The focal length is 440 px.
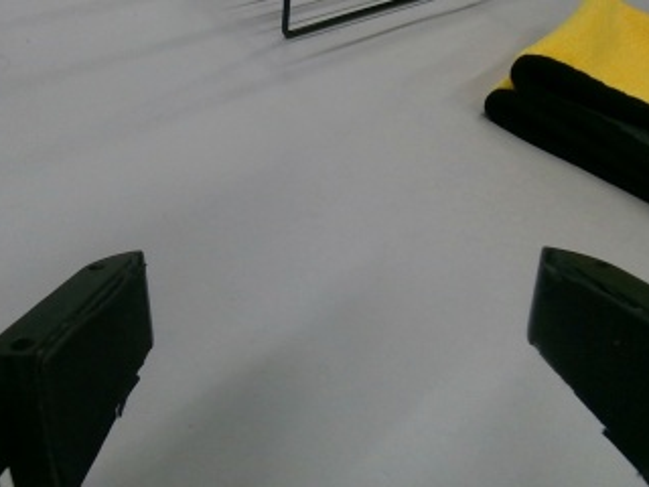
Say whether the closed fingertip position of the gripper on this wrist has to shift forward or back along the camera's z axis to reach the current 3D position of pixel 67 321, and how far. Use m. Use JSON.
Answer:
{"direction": "back", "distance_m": 0.049}

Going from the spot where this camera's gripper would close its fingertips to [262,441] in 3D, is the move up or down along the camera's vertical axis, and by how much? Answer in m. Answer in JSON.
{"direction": "down", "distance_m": 0.053}

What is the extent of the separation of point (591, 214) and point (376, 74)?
14.1 centimetres

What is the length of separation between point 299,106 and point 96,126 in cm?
10.4

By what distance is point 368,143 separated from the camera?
0.229 metres

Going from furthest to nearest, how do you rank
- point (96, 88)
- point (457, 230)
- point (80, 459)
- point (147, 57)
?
point (147, 57)
point (96, 88)
point (457, 230)
point (80, 459)

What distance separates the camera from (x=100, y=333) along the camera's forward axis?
7.1 centimetres

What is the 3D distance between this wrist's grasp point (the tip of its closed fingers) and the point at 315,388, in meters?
0.052

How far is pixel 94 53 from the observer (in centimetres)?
24.4

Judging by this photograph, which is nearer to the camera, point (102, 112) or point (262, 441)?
point (262, 441)

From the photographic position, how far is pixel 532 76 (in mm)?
244

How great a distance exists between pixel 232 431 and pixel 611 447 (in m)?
0.124

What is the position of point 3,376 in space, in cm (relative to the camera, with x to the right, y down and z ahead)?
(-4.4, 1.8, 5.7)

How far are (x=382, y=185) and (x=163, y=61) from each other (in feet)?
0.485

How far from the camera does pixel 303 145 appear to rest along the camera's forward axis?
220 mm

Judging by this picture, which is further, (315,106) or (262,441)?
(315,106)

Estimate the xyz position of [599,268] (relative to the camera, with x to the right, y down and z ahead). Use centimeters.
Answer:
(5.0, 0.5, 8.3)

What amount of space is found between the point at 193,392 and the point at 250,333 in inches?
1.08

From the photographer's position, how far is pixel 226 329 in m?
0.154

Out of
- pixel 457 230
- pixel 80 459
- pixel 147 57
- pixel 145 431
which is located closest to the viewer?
pixel 80 459

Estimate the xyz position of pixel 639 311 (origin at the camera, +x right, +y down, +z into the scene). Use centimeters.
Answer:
(4.9, 1.1, 7.2)

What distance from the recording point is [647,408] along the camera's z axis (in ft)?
0.232

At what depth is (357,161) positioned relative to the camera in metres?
0.219

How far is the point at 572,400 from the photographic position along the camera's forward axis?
158 mm

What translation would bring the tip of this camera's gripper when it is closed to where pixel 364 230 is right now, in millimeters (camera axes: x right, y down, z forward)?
(15, -13, 78)
